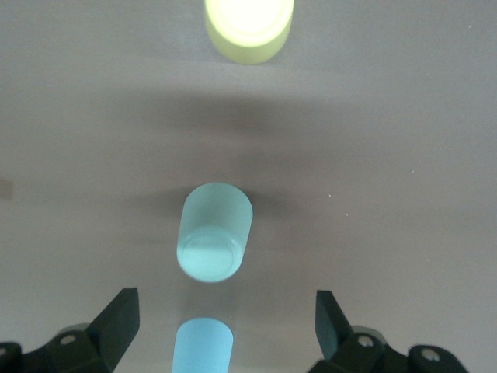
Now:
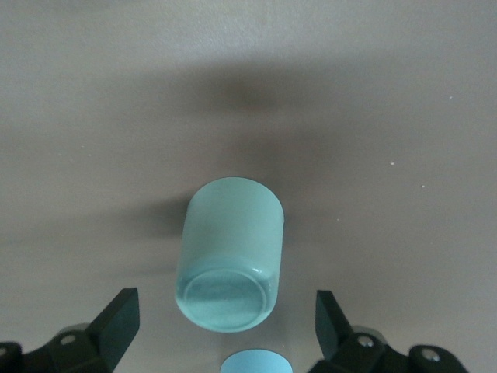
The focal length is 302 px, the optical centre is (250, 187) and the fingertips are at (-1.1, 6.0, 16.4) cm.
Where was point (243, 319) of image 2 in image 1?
[218, 271]
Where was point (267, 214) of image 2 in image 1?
[244, 211]
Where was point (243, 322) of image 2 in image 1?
[217, 273]
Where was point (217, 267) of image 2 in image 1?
[209, 234]
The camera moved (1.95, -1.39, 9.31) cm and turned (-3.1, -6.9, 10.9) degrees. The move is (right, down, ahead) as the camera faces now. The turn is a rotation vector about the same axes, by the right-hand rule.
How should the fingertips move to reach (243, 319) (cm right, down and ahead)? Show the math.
Match in image 1: (218, 271)
Lens distortion: small
Without the rotation = (218, 271) rotated by (3.1, 6.9, -10.9) degrees = (269, 255)
Disparity in y = 255 - 319 = -64 px
Pixels from centre = 255 - 187 = 68 px
Depth = (focal length * move down - pixels from centre * move ahead) / disparity = (302 * (-1.39) - 68 * 9.31) / (-64) = (-419.78 - 633.08) / (-64) = -1052.86 / (-64) = 16.5 cm
Right of the camera = (x - centre x) * depth / focal length = (243 - 250) * 16.5 / 302 = -0.4 cm
Down from the camera = (y - centre y) * depth / focal length = (319 - 187) * 16.5 / 302 = 7.2 cm
From the fingertips = (right, down, depth) - fingertips = (-0.4, 7.2, 16.5) - (-1.1, 6.0, 16.4) = (0.7, 1.2, 0.1) cm
Between the fingers? maybe
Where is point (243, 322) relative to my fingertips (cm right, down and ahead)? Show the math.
Match in image 1: (217, 273)
Lens distortion: small
Without the rotation = (217, 273) rotated by (3.1, 6.9, -10.9) degrees = (269, 257)
Disparity in y = 257 - 322 = -65 px
Pixels from centre = 257 - 187 = 70 px
Depth = (focal length * move down - pixels from centre * move ahead) / disparity = (302 * (-1.39) - 70 * 9.31) / (-65) = (-419.78 - 651.7) / (-65) = -1071.48 / (-65) = 16.5 cm
Right of the camera = (x - centre x) * depth / focal length = (243 - 250) * 16.5 / 302 = -0.4 cm
Down from the camera = (y - centre y) * depth / focal length = (322 - 187) * 16.5 / 302 = 7.4 cm
From the fingertips = (right, down, depth) - fingertips = (-0.4, 7.4, 16.5) - (-1.1, 6.0, 16.4) = (0.7, 1.4, 0.1) cm
Between the fingers? maybe
